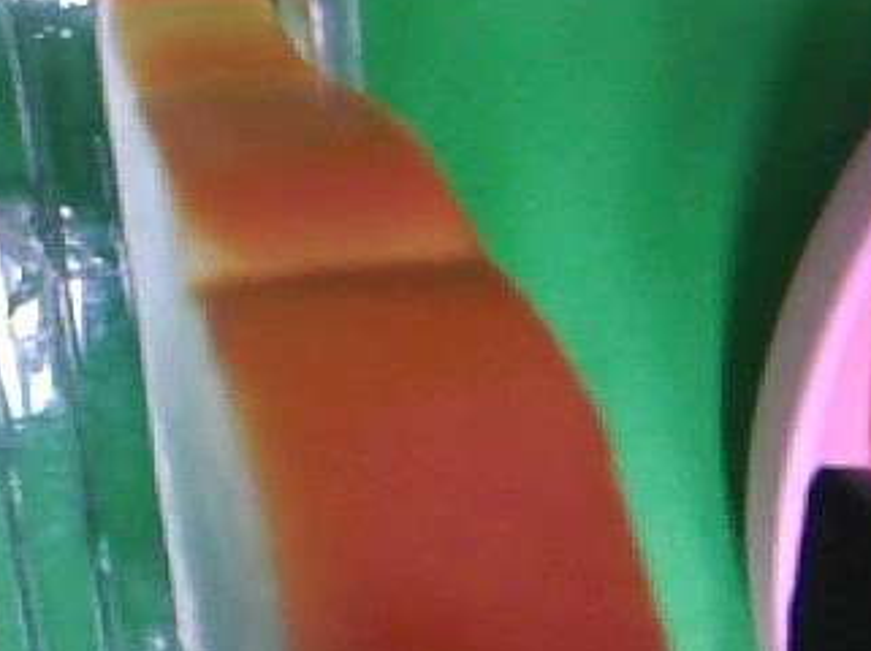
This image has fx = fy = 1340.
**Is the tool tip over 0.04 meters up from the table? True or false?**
true

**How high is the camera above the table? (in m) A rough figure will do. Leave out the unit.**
0.18

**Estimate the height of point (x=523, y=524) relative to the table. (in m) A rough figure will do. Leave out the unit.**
0.13

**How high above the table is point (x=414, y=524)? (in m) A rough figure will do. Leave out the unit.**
0.13

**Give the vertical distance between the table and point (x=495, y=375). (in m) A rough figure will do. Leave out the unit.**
0.12

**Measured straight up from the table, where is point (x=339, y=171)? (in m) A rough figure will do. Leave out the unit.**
0.10

